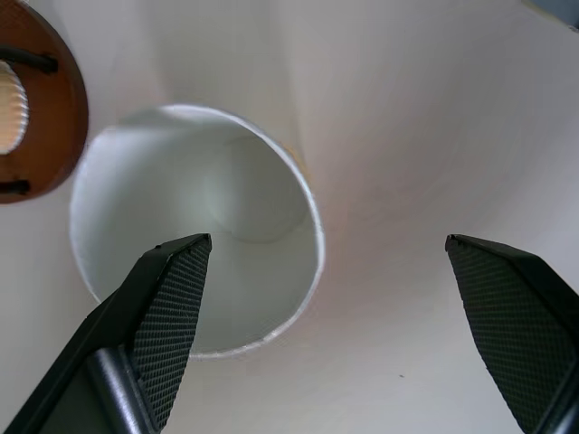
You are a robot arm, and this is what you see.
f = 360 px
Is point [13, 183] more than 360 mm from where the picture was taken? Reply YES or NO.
NO
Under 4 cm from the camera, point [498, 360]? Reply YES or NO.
NO
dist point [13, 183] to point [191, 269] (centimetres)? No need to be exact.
15 cm
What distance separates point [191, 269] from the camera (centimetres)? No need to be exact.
9 cm
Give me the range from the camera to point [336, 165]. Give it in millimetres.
173 mm
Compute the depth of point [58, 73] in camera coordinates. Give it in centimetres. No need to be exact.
17 cm
